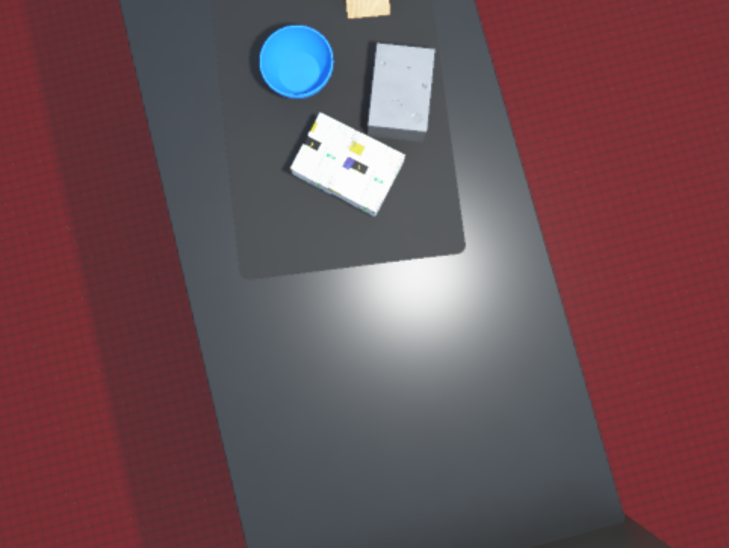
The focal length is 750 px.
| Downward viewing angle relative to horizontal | 86° |
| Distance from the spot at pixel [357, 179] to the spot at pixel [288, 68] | 214 millimetres |
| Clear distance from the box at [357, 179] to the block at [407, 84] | 12 millimetres |
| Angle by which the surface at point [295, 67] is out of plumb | 90° |
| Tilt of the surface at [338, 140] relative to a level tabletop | 0° |
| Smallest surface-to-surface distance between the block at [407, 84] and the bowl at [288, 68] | 61 millimetres |
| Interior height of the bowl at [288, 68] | 49 millimetres |
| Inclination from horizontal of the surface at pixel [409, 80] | 0° |
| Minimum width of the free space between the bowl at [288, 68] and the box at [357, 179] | 31 millimetres |
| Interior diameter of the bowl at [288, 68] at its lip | 103 millimetres |
